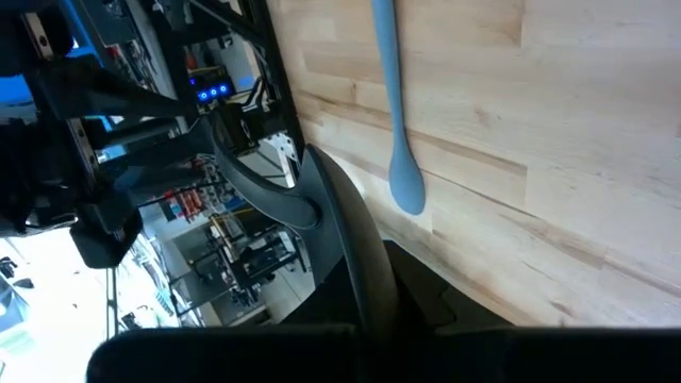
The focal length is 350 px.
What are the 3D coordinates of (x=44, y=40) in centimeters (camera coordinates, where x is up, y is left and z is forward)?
(9.7, 18.9, 21.5)

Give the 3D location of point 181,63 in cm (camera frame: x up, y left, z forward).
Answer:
(31.4, 38.7, 81.6)

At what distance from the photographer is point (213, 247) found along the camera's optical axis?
4390mm

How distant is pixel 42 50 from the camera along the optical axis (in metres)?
0.211

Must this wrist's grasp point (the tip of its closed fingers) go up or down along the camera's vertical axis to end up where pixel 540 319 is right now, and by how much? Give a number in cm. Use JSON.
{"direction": "down", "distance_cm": 10.1}

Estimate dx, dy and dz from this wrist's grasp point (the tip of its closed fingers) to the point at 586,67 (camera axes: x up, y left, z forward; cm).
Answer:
(9.4, -13.4, 9.3)

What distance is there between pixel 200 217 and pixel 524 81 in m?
4.584

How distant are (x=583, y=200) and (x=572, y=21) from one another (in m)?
0.118

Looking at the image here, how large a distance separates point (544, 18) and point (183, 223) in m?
4.643

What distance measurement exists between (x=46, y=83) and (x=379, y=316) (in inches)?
9.63

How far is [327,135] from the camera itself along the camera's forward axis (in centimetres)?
55.2

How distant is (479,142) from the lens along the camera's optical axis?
0.969ft

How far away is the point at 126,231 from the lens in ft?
0.929

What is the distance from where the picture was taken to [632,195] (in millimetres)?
211

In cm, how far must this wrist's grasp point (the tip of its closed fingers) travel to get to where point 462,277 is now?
33.2

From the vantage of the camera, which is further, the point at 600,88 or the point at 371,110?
the point at 371,110

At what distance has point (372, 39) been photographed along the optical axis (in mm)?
355

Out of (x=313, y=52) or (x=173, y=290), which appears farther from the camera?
(x=173, y=290)

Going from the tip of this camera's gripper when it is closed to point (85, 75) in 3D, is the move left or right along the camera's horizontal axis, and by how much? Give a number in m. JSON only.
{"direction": "left", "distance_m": 0.179}

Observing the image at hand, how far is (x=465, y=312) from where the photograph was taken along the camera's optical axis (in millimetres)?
63

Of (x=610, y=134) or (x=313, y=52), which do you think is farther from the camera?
(x=313, y=52)

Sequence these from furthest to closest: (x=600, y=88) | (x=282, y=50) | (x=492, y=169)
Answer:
(x=282, y=50)
(x=492, y=169)
(x=600, y=88)

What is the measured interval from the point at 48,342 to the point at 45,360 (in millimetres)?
162

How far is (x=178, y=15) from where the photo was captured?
0.700 meters

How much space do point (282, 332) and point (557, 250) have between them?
0.987 ft

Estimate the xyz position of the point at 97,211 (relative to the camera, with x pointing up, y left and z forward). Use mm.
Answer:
(-12, 178, 247)

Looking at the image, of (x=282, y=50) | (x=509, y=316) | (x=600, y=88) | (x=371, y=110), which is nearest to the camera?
(x=600, y=88)
